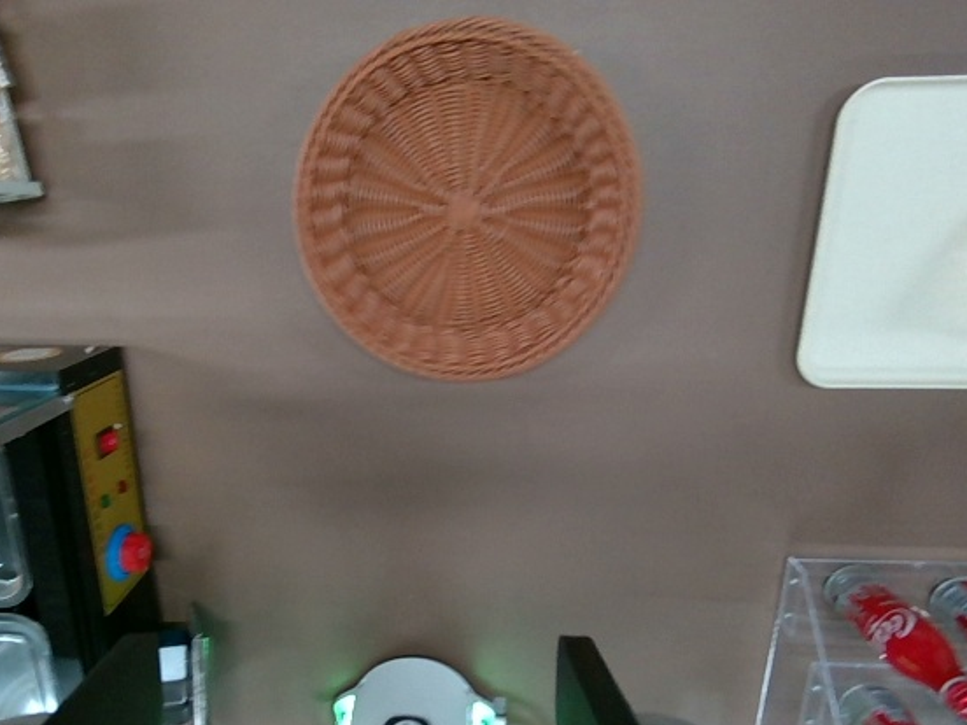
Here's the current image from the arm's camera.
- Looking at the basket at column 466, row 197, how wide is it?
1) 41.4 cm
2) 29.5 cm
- 2
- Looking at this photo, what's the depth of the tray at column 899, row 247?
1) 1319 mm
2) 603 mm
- 2
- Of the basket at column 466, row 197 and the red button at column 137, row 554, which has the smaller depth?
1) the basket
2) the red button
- 1
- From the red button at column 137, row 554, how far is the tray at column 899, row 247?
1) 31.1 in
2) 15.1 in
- 1
